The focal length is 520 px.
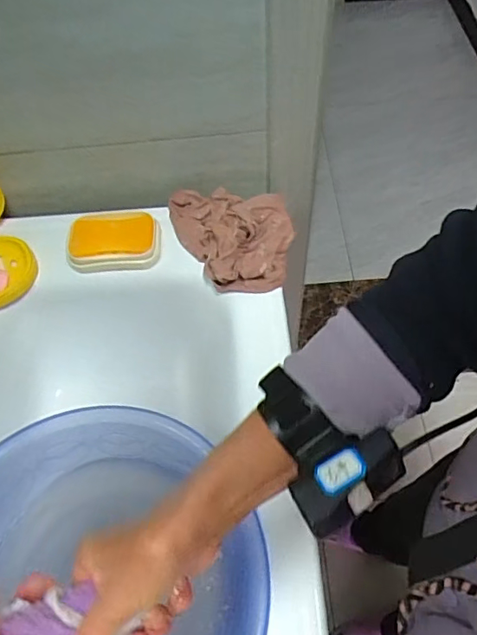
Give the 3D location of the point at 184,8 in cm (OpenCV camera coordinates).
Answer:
(-5.4, -31.1, 50.6)

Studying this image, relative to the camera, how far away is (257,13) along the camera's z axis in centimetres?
52.9

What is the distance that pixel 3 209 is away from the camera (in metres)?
0.711

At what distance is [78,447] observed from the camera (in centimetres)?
61.1

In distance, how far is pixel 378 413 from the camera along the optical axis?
1.043 ft

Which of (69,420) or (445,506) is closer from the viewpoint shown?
(445,506)

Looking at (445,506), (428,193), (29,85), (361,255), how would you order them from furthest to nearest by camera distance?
(428,193), (361,255), (29,85), (445,506)

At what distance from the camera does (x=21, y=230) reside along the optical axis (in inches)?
27.44

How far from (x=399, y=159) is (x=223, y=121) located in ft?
4.237

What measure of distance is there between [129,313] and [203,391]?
14.1 centimetres

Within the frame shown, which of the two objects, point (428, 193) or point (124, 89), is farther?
point (428, 193)

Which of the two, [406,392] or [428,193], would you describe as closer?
[406,392]

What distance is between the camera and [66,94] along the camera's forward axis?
0.585m

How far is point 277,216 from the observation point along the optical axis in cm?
66.4

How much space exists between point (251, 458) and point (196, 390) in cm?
37.5

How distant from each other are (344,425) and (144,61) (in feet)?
1.463

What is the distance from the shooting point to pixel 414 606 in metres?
0.443

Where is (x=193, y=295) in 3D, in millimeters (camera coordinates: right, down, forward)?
(-58, -29, 673)

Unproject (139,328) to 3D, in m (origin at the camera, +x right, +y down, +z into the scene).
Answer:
(-0.129, 0.014, 0.687)

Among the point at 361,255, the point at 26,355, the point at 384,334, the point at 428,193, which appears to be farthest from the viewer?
the point at 428,193

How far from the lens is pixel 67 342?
682mm

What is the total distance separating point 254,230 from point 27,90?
0.303 metres

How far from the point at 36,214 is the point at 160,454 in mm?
382
